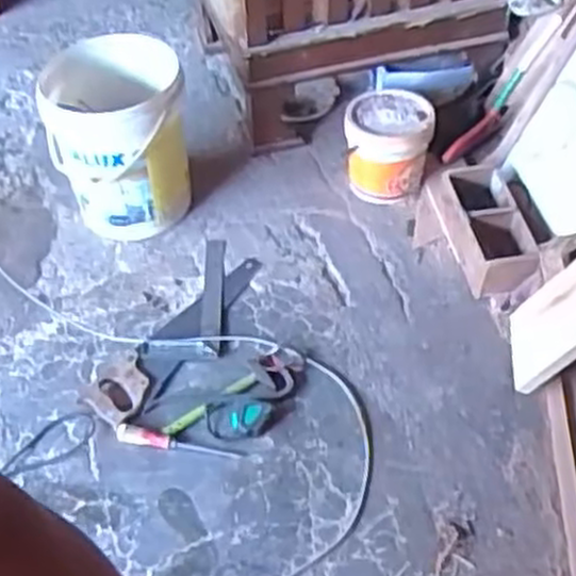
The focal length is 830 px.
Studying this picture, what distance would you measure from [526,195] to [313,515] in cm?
91.7

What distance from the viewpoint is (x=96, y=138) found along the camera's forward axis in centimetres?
170.8

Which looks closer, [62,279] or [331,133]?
[62,279]

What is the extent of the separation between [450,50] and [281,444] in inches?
44.52

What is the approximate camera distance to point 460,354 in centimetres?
167.5

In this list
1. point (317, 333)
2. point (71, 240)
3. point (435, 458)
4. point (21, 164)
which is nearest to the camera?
point (435, 458)

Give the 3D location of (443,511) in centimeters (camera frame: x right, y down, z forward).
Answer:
(26.7, 38.5, 142.6)

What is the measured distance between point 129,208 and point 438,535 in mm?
944

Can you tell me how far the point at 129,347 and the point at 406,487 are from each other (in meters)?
0.617

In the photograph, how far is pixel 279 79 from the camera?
6.342ft

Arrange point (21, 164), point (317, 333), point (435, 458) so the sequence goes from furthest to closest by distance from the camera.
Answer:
point (21, 164) > point (317, 333) > point (435, 458)

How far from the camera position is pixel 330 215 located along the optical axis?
196.4 centimetres

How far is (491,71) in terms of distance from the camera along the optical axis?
213.9 centimetres

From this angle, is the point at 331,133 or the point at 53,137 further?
the point at 331,133

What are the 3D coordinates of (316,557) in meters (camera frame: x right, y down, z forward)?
(0.048, 0.454, 1.383)

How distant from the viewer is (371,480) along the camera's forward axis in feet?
4.847

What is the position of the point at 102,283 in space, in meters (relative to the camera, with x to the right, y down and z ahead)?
(-0.411, -0.009, 1.819)

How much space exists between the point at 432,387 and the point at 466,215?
413mm

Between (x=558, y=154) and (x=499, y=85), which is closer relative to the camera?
(x=558, y=154)

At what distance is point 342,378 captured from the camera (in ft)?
5.345

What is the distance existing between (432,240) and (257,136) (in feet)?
2.103

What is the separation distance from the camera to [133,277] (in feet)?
6.046

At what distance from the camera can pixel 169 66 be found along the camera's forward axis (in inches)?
69.90
